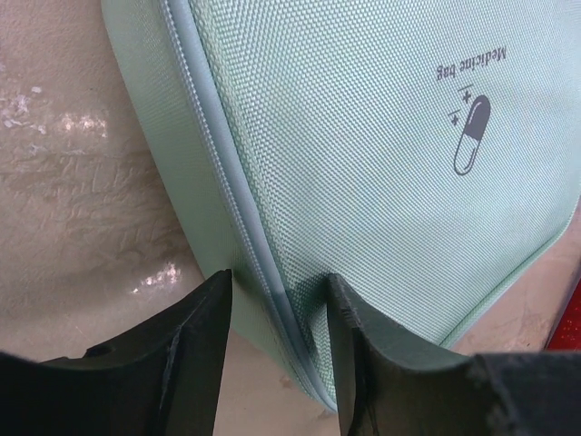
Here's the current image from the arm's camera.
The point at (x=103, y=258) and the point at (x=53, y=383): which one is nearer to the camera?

The point at (x=53, y=383).

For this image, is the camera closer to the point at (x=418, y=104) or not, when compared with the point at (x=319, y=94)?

No.

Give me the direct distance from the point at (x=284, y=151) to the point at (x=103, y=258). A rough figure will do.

113 mm.

